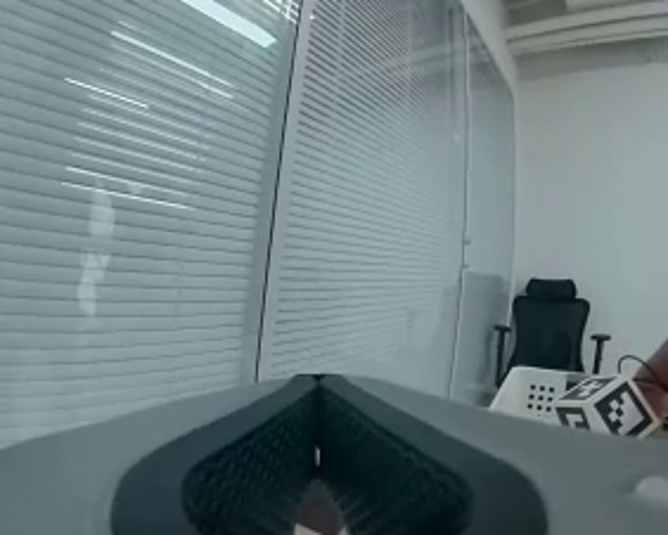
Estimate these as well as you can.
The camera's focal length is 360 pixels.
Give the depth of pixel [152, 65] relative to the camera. Roughly 18.3 in.
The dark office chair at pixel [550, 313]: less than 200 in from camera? Yes.
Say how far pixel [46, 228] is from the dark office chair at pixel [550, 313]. Roughly 102.6 in.
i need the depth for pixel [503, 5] Roughly 83.4 in.
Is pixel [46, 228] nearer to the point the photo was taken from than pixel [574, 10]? Yes.
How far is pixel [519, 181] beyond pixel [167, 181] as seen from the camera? Roughly 76.2 in.
